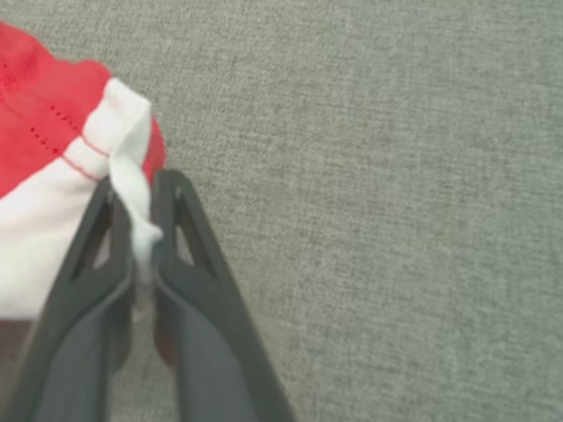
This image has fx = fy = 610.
> Work out how far the surface at 272,272 is from the camera's viewpoint. Reply in plain English.
I'd estimate 15.0 centimetres.
> the depth at the surface at 440,259? Reply in plain English.
Roughly 15.5 centimetres.
> Let me check the distance from the surface at 404,184 to the surface at 466,286. Reply in plain English.
Roughly 2.8 centimetres.
> So how far is the surface at 440,259 from the surface at 272,272? Reply in plain English.
They're about 3.8 centimetres apart.
> In this picture, how far from the camera is the surface at 466,286? Reply in plain English.
That's 15.3 centimetres.
